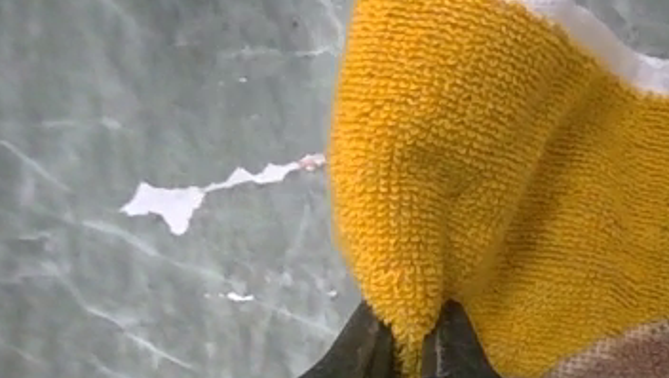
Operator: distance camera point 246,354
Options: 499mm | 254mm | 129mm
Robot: 254mm
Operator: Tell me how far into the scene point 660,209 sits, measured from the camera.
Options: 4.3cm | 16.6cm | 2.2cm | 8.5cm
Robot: 16.6cm
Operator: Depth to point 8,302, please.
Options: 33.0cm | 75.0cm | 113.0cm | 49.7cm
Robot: 33.0cm
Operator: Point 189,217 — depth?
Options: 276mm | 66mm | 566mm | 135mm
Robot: 276mm
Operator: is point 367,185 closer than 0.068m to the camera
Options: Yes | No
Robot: No
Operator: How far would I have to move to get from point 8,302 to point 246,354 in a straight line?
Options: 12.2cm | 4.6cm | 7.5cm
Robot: 12.2cm
